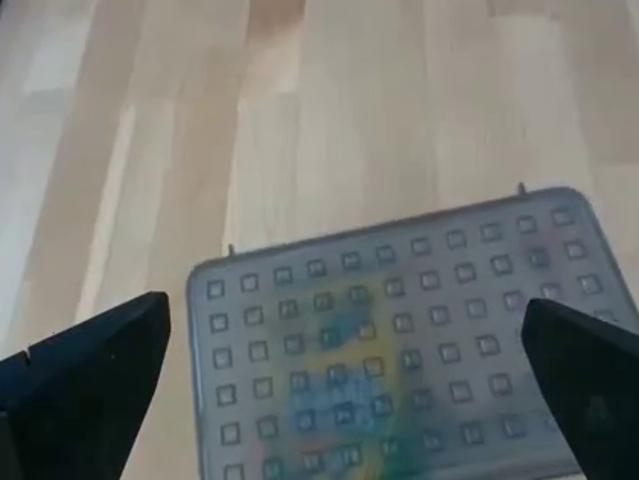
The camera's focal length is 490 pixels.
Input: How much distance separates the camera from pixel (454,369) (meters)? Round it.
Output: The camera is 0.22 m from pixel (454,369).
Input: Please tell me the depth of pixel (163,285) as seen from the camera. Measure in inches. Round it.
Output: Looks like 12 in.
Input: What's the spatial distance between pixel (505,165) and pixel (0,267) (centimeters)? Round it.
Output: About 35 cm apart.
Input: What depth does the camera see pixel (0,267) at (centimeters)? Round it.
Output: It's about 34 cm away.
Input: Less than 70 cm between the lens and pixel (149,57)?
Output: yes
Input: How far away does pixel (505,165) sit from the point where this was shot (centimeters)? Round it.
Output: I'd estimate 32 cm.
